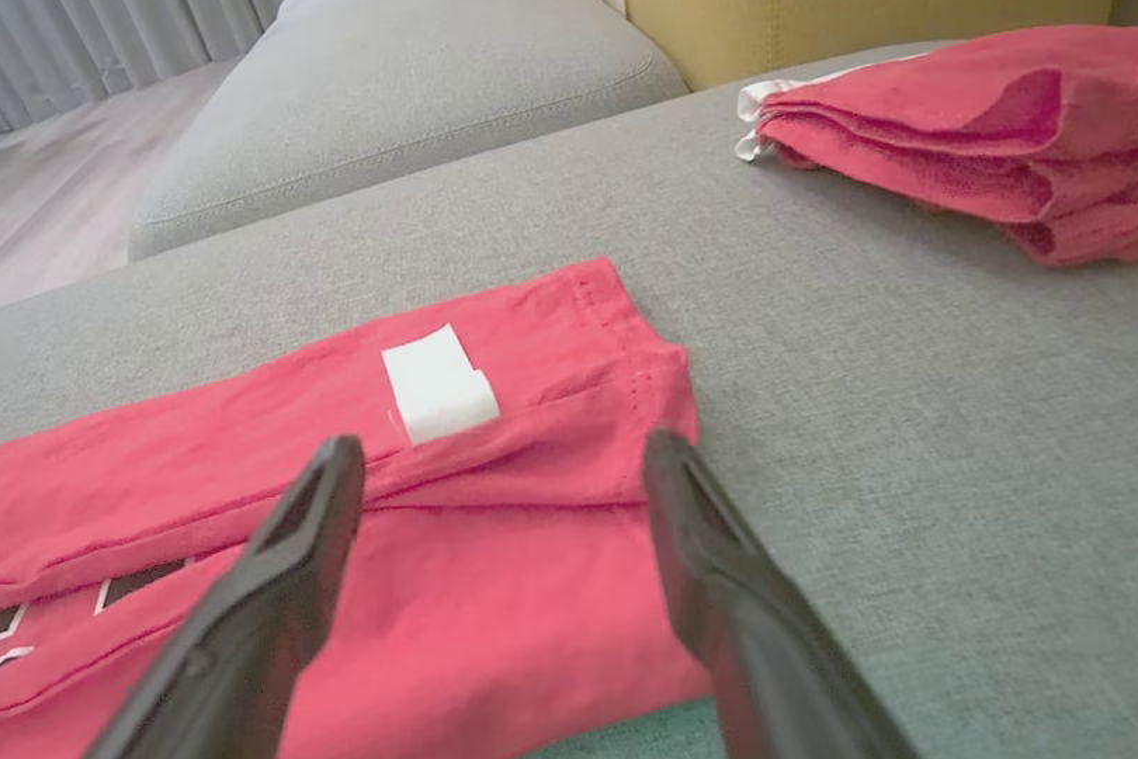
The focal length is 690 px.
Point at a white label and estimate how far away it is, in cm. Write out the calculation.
Position in the image: (439, 385)
Opposite edges: (396, 404), (476, 369)
Apparent span = √((476 - 396)² + (404 - 369)²) = 87 px
Physical span ≈ 2.5 cm
Distance = focal length × physical span / apparent span = 690 × 2.5 / 87 = 19.8 cm
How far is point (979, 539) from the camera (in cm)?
15.9
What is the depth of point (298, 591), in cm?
7.7
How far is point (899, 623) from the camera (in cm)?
15.0
